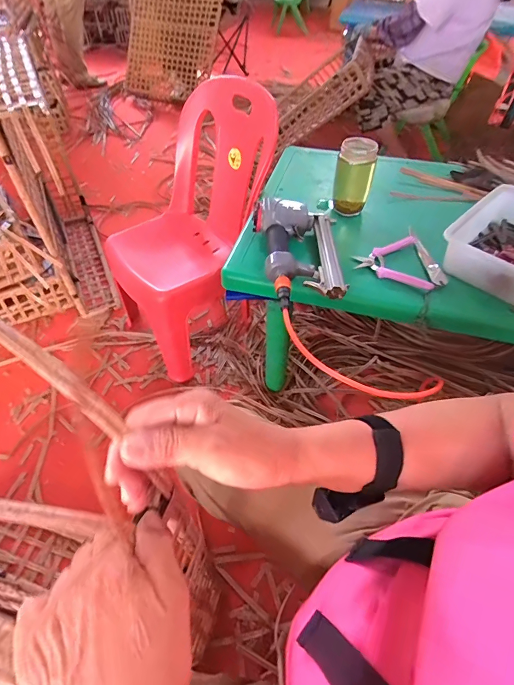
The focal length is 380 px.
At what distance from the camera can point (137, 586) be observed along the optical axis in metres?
0.217

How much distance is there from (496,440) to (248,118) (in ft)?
2.894

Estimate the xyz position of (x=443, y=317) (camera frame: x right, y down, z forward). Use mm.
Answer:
(324, -44, 654)

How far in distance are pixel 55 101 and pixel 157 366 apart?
6.486 feet

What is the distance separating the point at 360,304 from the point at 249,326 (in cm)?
68.2

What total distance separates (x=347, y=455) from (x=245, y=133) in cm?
86.8

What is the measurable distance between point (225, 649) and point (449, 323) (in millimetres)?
733

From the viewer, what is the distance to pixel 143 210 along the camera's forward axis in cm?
178.4

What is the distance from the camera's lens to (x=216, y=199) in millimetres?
1124

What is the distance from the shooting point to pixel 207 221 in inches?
45.28

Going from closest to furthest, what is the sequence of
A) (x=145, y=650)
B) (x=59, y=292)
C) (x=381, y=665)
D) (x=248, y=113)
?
(x=145, y=650), (x=381, y=665), (x=248, y=113), (x=59, y=292)

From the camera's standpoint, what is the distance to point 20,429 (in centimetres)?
101.4

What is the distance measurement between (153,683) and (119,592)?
0.046 m

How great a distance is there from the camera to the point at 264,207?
753 mm

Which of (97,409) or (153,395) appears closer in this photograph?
(97,409)

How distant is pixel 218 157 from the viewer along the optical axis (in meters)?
1.034

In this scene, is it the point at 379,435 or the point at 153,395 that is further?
the point at 153,395

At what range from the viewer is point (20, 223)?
3.557 feet

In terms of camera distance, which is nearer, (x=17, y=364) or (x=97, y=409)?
(x=97, y=409)

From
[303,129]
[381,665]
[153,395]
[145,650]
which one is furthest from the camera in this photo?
[303,129]

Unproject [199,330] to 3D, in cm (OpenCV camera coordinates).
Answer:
(-19.8, -4.0, 128.8)

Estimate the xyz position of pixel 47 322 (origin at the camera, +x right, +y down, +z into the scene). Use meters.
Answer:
(-0.699, -0.067, 1.253)

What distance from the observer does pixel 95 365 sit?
45.67 inches
